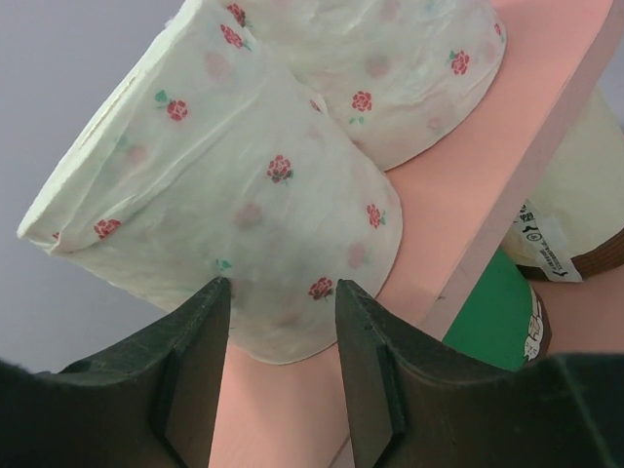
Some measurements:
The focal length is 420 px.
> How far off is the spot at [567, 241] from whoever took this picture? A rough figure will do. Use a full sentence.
The spot at [567, 241] appears at a camera distance of 260 mm.
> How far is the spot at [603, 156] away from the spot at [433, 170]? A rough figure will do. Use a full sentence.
The Euclidean distance from the spot at [603, 156] to the spot at [433, 170] measures 117 mm.
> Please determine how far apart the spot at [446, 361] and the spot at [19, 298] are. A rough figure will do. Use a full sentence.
A string stretched from the spot at [446, 361] to the spot at [19, 298] would measure 514 mm.
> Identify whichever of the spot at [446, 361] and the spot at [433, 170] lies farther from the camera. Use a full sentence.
Depth comparison of the spot at [446, 361] and the spot at [433, 170]: the farther is the spot at [433, 170].
